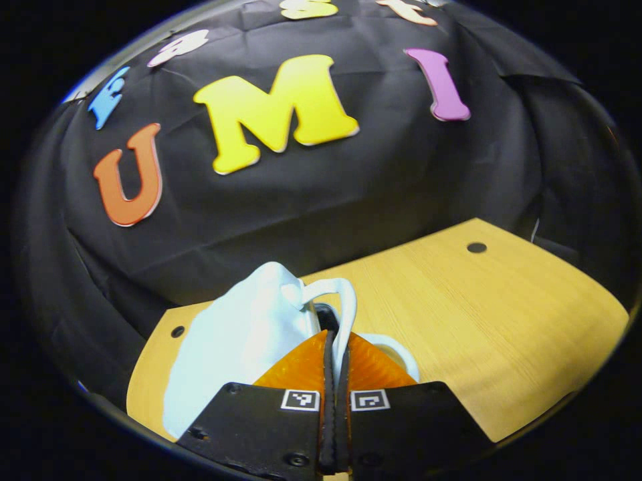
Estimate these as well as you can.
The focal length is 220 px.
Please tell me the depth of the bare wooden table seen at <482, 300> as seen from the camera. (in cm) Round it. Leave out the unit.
29
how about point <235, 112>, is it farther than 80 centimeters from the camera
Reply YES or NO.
NO.
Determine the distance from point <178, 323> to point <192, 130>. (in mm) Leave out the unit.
599
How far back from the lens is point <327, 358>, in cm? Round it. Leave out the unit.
10
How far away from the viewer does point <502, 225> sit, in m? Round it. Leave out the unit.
0.50
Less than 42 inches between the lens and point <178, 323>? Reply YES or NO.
YES.
